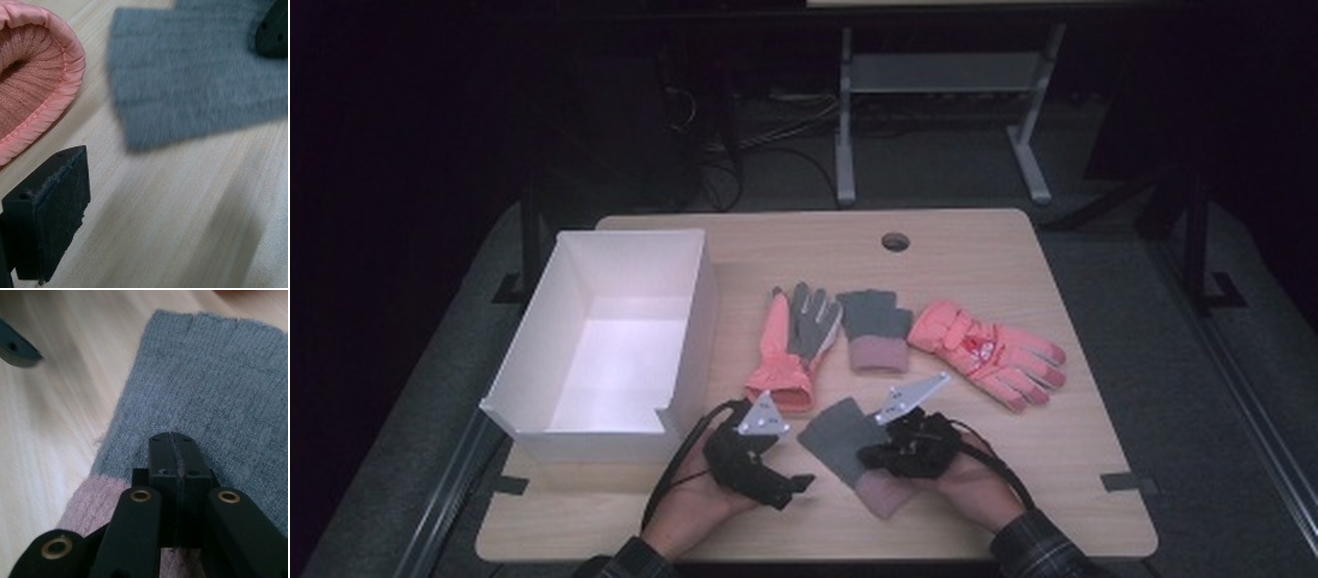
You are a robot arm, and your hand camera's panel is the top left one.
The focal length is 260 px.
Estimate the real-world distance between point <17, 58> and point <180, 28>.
3.6 inches.

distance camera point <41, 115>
5.0 inches.

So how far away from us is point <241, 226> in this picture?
4.4 inches.

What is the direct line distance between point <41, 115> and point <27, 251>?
2.9 inches.

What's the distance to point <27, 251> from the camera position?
2.6 inches.

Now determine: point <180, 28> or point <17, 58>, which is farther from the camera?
Point <180, 28>.

